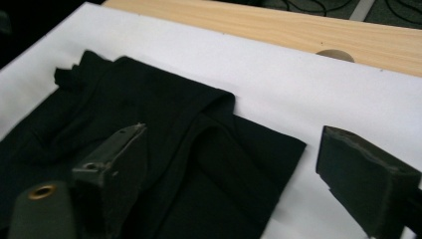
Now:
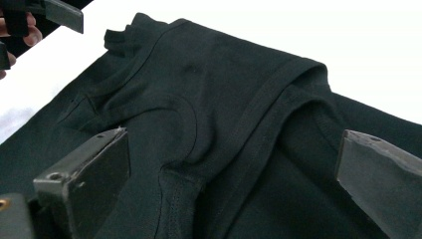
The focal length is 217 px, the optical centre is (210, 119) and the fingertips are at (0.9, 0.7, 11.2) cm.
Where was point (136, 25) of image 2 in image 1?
[83, 63]
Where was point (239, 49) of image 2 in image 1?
[165, 84]
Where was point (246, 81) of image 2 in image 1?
[168, 111]
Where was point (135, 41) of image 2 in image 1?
[82, 78]
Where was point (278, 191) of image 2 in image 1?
[194, 198]
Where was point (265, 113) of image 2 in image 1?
[182, 137]
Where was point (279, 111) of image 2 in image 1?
[190, 136]
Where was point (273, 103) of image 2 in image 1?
[188, 129]
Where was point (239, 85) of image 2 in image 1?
[163, 115]
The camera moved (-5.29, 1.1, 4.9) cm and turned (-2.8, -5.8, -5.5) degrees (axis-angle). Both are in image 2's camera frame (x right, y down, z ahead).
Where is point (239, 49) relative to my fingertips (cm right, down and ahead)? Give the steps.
In image 1: (165, 84)
Lens distortion: small
With the camera's turn undone = (165, 84) rotated by (2.8, 5.8, 5.5) degrees = (191, 71)
Disparity in x = 191 - 239 = -48 px
Pixels from centre = 191 - 210 = -19 px
Depth = (focal length * move right - pixels from centre * move ahead) / disparity = (217 * (-5.29) - (-19) * 4.9) / (-48) = (-1147.93 - (-93.1)) / (-48) = -1054.83 / (-48) = 22.0 cm
Right of the camera = (x - centre x) * depth / focal length = (239 - 210) * 22.0 / 217 = 2.9 cm
Down from the camera = (y - centre y) * depth / focal length = (49 - 119) * 22.0 / 217 = -7.1 cm
From the fingertips = (right, down, depth) - fingertips = (2.9, -7.1, 22.0) - (0.9, 0.7, 11.2) = (2.0, -7.8, 10.8) cm
Is that point where the fingertips would close? no
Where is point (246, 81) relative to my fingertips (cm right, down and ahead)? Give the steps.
In image 1: (168, 111)
Lens distortion: small
With the camera's turn undone = (168, 111) rotated by (2.8, 5.8, 5.5) degrees = (192, 98)
Disparity in x = 192 - 246 = -54 px
Pixels from centre = 192 - 210 = -18 px
Depth = (focal length * move right - pixels from centre * move ahead) / disparity = (217 * (-5.29) - (-18) * 4.9) / (-54) = (-1147.93 - (-88.2)) / (-54) = -1059.73 / (-54) = 19.6 cm
Right of the camera = (x - centre x) * depth / focal length = (246 - 210) * 19.6 / 217 = 3.3 cm
Down from the camera = (y - centre y) * depth / focal length = (81 - 119) * 19.6 / 217 = -3.4 cm
From the fingertips = (right, down, depth) - fingertips = (3.3, -3.4, 19.6) - (0.9, 0.7, 11.2) = (2.4, -4.1, 8.4) cm
Is that point where the fingertips would close? no
